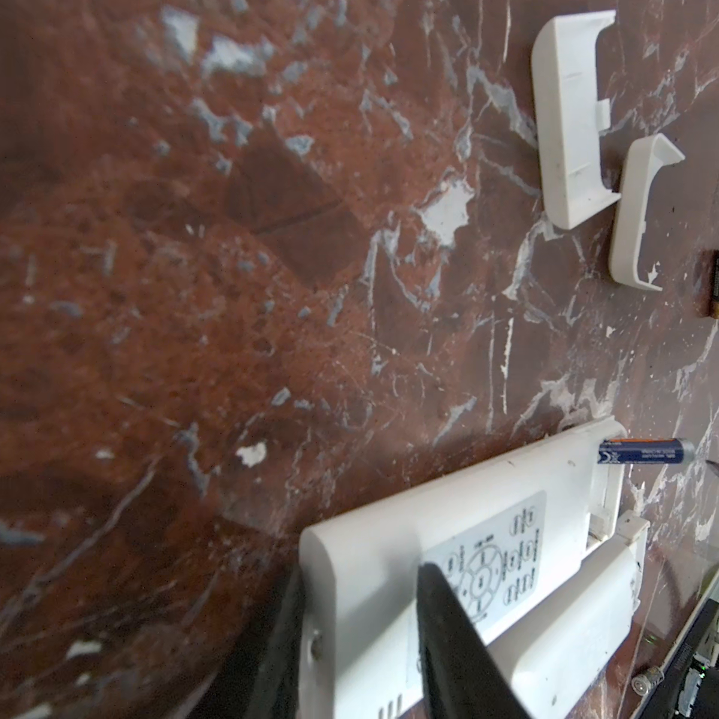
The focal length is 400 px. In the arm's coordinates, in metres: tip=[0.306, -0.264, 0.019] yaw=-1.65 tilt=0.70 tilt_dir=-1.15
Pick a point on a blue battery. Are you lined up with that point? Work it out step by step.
Blue battery: pixel (618, 450)
Going straight down, the gripper lands at: (355, 591)
Gap right in the image ≈ 0.114 m
Gap up in the image ≈ 0.009 m
Image right, in the arm's axes = (cos(yaw), sin(yaw)) = (cos(-1.65), sin(-1.65)) = (-0.079, -0.997)
Image up, in the arm's axes = (-sin(yaw), cos(yaw)) = (0.997, -0.079)
Move = gap right × image right + gap up × image up = 0.114 × (-0.079, -0.997) + 0.009 × (0.997, -0.079) = (0.000, -0.114) m
New position = tip + move = (0.306, -0.264) + (0.000, -0.114) = (0.306, -0.378) m
Distance to move = √(0.000² + (-0.114)²) = 0.114 m
Lined up (within 0.02 m)? 0.114 ≥ 0.02, so no
